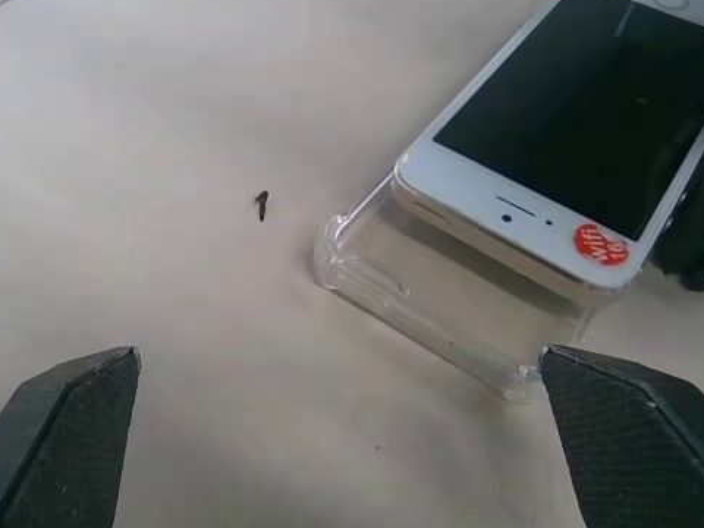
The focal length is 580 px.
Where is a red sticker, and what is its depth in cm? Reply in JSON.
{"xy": [605, 250], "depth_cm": 12.4}
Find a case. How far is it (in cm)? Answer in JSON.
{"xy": [452, 298], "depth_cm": 13.4}
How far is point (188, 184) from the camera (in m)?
0.149
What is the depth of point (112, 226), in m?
0.140
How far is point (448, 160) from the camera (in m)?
0.138
